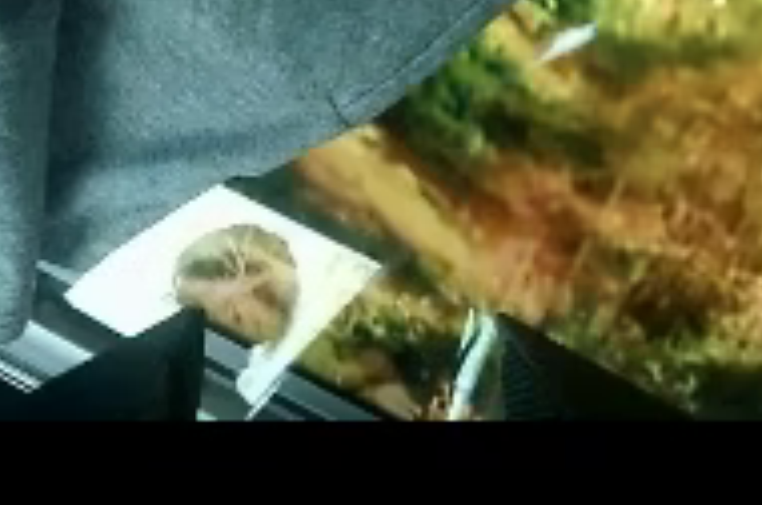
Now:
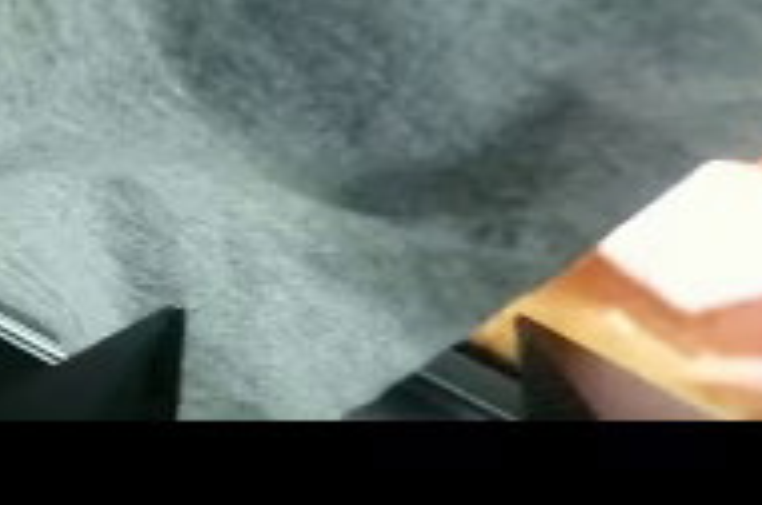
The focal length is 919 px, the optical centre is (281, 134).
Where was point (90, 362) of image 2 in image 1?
on the gripper
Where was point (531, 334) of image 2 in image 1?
on the gripper
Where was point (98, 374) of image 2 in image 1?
on the gripper
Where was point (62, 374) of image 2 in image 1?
on the gripper
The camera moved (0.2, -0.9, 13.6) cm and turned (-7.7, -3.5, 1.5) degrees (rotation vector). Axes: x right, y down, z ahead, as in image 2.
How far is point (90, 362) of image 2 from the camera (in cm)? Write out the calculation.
Match in image 1: it moves with the camera, so can't triangulate
Depth by eye ≈ 13.4 cm
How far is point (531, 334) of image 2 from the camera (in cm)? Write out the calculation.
Match in image 1: it moves with the camera, so can't triangulate
Depth by eye ≈ 15.4 cm
